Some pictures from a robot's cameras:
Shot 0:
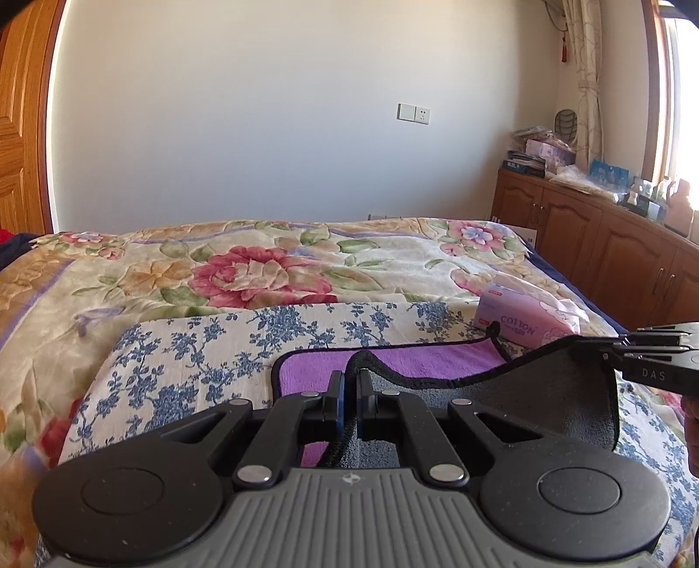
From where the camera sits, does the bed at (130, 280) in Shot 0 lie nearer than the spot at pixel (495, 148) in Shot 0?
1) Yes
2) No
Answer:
1)
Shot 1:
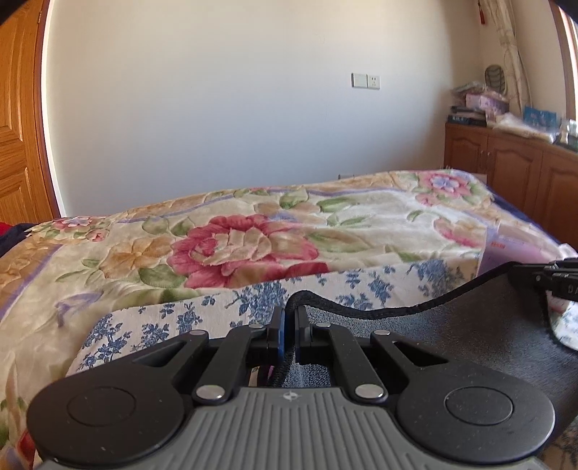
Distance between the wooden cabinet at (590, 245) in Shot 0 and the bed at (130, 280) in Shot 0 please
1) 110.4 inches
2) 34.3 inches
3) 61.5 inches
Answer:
3)
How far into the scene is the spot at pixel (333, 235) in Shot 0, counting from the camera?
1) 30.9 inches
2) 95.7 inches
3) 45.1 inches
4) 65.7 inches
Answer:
1)
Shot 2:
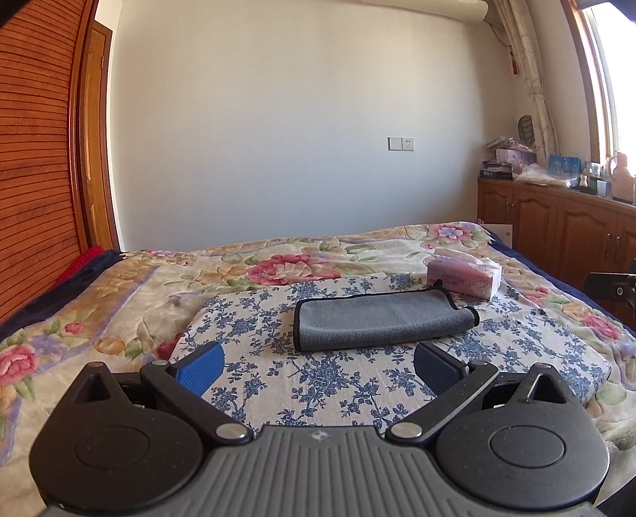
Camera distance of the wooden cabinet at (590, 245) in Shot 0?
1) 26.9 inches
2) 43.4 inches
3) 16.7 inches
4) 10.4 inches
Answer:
2)
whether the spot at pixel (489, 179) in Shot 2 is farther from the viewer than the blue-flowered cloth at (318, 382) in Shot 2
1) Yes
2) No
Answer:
1)
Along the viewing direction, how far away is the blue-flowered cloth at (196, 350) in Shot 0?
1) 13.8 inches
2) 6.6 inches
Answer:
1)
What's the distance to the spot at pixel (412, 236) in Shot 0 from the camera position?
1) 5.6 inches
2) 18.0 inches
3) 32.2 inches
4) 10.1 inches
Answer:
3)
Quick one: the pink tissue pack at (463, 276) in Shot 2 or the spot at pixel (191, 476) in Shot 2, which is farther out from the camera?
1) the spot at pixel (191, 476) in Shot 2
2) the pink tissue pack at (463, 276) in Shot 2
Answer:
2)
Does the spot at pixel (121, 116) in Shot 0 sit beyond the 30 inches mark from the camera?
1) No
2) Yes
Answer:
2)
